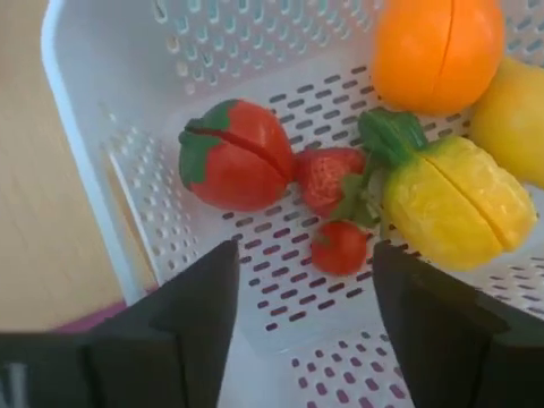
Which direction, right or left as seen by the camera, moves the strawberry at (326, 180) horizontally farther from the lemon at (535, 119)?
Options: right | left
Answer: left
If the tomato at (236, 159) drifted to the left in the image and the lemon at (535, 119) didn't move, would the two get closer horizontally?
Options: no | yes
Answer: no
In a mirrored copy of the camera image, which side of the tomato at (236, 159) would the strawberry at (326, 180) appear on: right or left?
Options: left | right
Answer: left
